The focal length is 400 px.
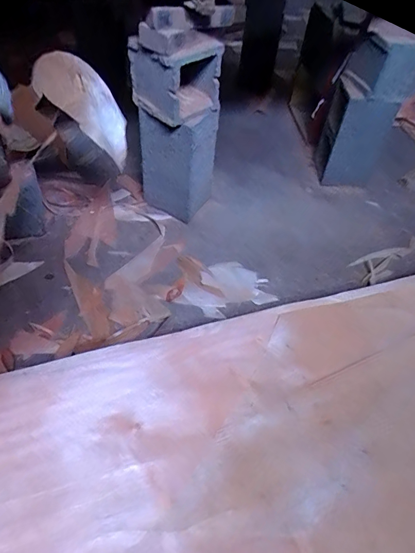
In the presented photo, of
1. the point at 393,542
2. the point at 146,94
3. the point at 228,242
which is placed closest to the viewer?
the point at 393,542

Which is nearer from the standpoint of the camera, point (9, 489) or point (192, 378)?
point (9, 489)

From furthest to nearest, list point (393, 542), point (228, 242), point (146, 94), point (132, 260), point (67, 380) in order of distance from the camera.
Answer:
1. point (228, 242)
2. point (132, 260)
3. point (146, 94)
4. point (67, 380)
5. point (393, 542)

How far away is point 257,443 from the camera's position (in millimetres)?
514

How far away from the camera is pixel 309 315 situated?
69.1 centimetres

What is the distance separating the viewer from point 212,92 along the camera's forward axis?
1202 millimetres

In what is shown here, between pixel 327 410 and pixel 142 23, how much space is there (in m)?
0.99

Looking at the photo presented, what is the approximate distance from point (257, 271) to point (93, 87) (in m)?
0.74

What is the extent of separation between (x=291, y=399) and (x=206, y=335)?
15.9 cm

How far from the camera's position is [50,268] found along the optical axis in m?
1.28

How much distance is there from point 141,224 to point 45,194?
0.39 m

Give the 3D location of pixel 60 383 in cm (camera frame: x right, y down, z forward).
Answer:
(-20.0, 14.6, 54.4)

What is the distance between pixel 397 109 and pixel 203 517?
1316 mm

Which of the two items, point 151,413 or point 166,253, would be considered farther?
point 166,253

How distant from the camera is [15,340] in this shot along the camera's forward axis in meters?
1.09

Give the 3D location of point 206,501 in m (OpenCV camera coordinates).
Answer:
(-0.001, 0.258, 0.458)

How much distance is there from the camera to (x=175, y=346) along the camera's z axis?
60.9 cm

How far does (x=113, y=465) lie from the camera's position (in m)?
0.48

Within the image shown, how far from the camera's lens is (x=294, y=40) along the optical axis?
6.454 ft

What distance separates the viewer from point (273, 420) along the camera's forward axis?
53.6cm

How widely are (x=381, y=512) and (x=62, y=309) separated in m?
0.98

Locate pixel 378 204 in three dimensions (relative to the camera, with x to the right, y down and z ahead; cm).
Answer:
(72.9, -30.8, 170.7)

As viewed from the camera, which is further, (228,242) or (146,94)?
(228,242)
